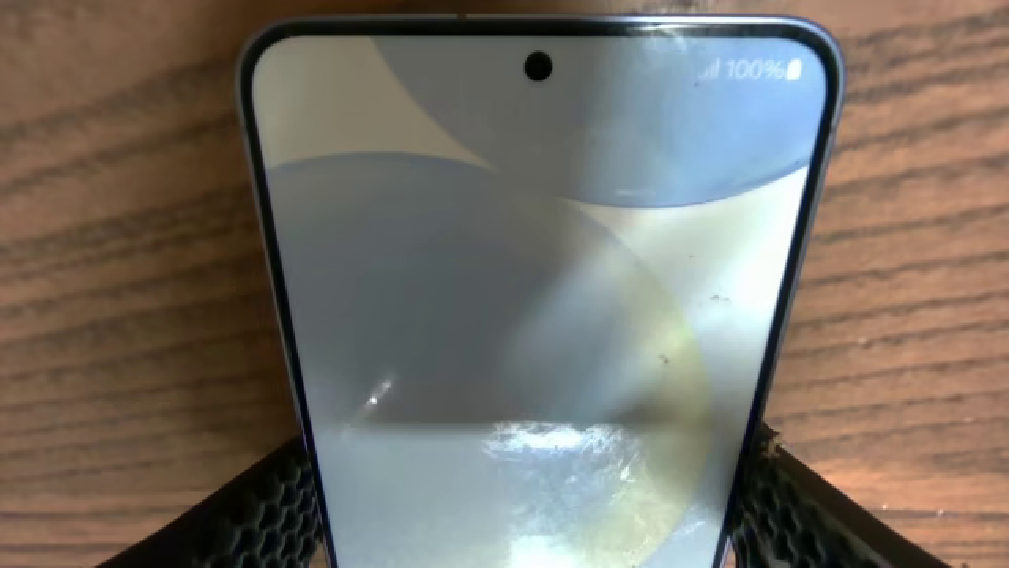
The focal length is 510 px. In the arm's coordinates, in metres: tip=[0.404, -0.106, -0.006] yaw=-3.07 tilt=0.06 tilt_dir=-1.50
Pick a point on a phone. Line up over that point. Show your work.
Phone: pixel (541, 175)
Where the gripper would land: (500, 466)
Error right in the image ≈ 0.005 m
Error up in the image ≈ 0.055 m
Image right, in the arm's axes = (cos(yaw), sin(yaw)) = (cos(-3.07), sin(-3.07)) = (-0.997, -0.072)
Image up, in the arm's axes = (-sin(yaw), cos(yaw)) = (0.072, -0.997)
Move = error right × image right + error up × image up = 0.005 × (-0.997, -0.072) + 0.055 × (0.072, -0.997) = (-0.001, -0.055) m
New position = tip + move = (0.404, -0.106) + (-0.001, -0.055) = (0.403, -0.161) m
Length of the move = √((-0.001)² + (-0.055)²) = 0.055 m
Already lined up (within 0.02 m)? 0.055 ≥ 0.02, so no
